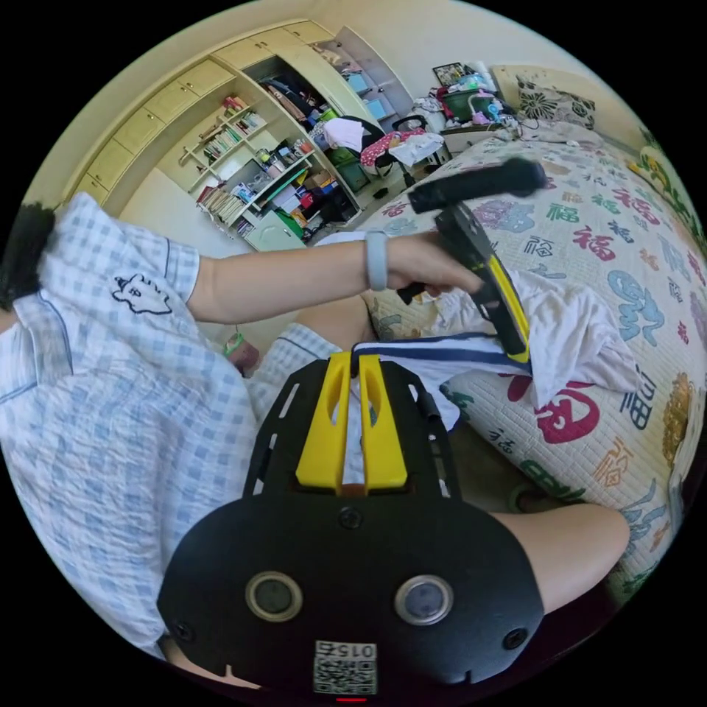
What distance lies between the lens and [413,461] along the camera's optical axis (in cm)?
6.3

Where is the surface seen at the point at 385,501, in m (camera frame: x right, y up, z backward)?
(0.008, -0.039, -0.048)

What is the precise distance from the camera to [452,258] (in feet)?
0.52

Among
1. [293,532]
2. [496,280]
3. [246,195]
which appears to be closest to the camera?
[293,532]

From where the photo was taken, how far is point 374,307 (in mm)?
468

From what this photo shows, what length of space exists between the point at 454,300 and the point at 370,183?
7.767ft

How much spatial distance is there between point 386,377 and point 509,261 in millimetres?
399

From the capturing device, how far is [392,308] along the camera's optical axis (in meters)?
0.42

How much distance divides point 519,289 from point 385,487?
1.201ft

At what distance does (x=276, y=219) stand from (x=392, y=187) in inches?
50.83

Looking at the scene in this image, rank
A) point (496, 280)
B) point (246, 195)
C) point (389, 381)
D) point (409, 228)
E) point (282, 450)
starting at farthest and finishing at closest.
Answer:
point (246, 195) > point (409, 228) > point (496, 280) > point (389, 381) > point (282, 450)

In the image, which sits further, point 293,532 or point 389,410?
point 389,410

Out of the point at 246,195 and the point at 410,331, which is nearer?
the point at 410,331

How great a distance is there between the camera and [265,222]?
1.56 meters

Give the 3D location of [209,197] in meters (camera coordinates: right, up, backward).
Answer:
(-1.247, 1.389, -1.186)

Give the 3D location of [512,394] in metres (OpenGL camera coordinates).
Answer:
(0.222, -0.049, -0.239)

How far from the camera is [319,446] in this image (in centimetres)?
6.9

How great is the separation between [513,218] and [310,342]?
0.54m

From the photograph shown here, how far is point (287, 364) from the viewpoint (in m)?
0.32

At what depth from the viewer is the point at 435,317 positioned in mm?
348

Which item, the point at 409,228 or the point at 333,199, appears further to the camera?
the point at 333,199

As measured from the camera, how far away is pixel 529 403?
21.8 cm

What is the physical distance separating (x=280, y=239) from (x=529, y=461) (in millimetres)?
2210
